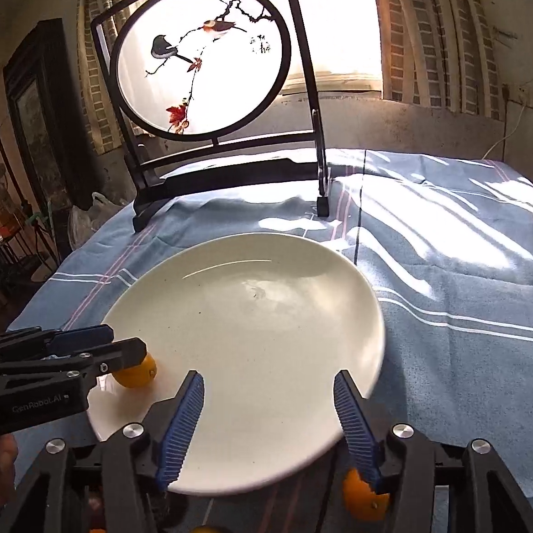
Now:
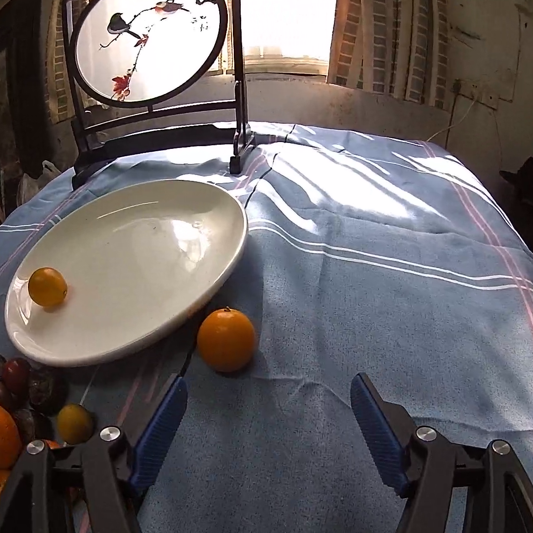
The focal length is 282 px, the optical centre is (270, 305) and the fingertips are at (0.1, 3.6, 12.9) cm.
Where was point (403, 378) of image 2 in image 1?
[524, 460]
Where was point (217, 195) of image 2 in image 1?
[327, 258]
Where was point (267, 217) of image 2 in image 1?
[386, 284]
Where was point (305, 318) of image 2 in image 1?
[450, 417]
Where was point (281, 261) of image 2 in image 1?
[417, 346]
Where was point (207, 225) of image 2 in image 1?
[320, 294]
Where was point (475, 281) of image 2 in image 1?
out of view
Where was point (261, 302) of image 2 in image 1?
[404, 399]
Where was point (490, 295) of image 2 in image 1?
out of view
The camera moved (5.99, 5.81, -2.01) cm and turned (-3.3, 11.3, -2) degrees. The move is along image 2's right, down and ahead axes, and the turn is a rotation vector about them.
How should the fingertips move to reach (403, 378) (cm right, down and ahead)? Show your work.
Match in image 1: (524, 460)
Lens distortion: too large to triangulate
Depth by eye ~ 17.0 cm
Right of the camera ~ 8.9 cm
Down from the camera ~ 4.9 cm
From the fingertips = (right, down, depth) - fingertips = (8.9, 4.9, 17.0) - (0.1, 3.6, 12.9) = (8.8, 1.3, 4.1) cm
Is that point where the fingertips would close? no
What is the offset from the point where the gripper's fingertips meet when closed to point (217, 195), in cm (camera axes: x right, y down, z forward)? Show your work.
Match in image 1: (327, 258)
Lens distortion: too large to triangulate
Depth by eye ~ 28.0 cm
Right of the camera ~ -5.6 cm
Down from the camera ~ -11.6 cm
From the fingertips = (right, down, depth) - fingertips = (-5.6, -11.6, 28.0) - (0.1, 3.6, 12.9) = (-5.7, -15.2, 15.1) cm
Is that point where the fingertips would close? no
